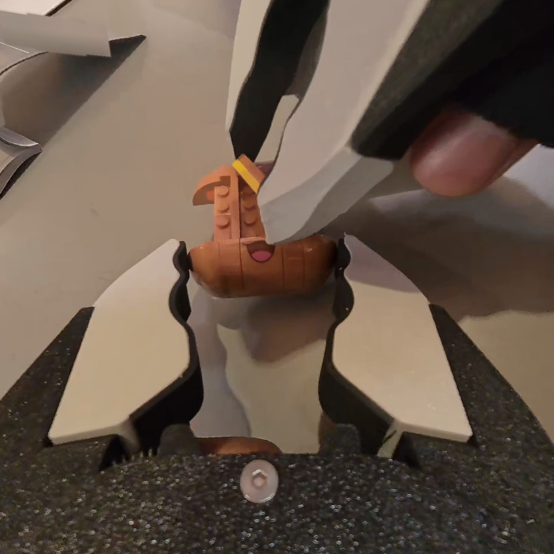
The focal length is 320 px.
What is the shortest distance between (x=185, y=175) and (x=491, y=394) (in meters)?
0.19

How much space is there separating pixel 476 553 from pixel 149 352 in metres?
0.07

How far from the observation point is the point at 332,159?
0.228 ft

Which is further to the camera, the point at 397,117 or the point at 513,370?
the point at 513,370

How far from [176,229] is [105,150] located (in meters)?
0.10

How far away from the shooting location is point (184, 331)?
0.265 feet

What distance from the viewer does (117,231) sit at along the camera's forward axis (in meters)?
0.20

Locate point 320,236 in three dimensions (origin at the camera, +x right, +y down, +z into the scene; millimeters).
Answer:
(17, -17, 127)

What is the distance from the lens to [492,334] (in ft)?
0.45

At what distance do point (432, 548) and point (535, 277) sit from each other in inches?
5.28

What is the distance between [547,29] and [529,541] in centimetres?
7.9

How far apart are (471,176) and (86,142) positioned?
0.854ft

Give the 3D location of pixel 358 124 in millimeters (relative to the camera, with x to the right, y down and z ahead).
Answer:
(16, -30, 62)

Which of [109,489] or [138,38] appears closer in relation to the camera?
[109,489]

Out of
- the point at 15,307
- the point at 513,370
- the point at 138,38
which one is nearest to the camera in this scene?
the point at 513,370

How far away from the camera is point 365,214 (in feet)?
0.55

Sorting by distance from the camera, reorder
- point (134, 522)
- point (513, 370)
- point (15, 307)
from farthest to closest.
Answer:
point (15, 307) → point (513, 370) → point (134, 522)

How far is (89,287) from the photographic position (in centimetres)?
18.6

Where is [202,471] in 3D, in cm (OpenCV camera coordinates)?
(-1.2, 3.0, 5.2)

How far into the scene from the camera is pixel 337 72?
0.07 meters

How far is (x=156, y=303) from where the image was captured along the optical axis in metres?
0.09

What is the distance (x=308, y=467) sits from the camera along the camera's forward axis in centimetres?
5.3
